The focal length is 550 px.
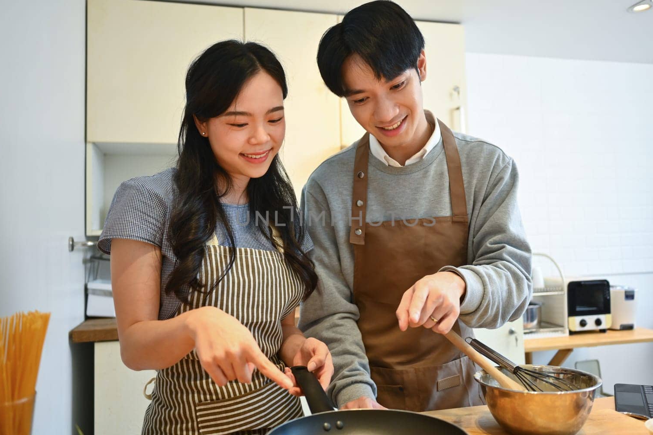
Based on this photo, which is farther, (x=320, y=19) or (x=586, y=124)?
(x=586, y=124)

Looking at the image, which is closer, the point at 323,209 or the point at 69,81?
the point at 323,209

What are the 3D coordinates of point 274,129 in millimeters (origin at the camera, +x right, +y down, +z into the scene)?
(-106, -182, 1132)

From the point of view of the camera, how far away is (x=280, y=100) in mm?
1156

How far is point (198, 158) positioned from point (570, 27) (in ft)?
8.70

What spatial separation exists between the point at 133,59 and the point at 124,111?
257mm

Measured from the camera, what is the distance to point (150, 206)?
3.41ft

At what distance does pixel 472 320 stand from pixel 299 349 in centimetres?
35

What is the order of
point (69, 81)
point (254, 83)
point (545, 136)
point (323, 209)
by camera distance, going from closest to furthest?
point (254, 83) < point (323, 209) < point (69, 81) < point (545, 136)

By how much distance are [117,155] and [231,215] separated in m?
1.99

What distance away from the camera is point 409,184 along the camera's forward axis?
4.32 feet

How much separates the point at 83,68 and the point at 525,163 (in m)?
2.58

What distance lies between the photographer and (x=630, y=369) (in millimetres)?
3626

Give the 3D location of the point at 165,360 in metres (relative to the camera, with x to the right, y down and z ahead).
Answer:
(-0.27, 0.25, 0.94)

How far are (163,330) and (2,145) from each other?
595 mm

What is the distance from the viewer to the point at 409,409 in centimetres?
123

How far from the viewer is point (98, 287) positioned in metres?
2.44

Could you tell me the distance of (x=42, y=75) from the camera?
1.57 metres

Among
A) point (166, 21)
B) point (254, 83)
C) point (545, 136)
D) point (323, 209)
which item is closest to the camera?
point (254, 83)

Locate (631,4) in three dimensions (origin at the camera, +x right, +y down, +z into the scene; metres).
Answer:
(1.55, -1.08, 2.76)

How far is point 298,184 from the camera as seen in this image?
9.11ft

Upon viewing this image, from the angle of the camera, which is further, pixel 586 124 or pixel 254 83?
pixel 586 124

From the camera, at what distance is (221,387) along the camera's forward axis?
105cm
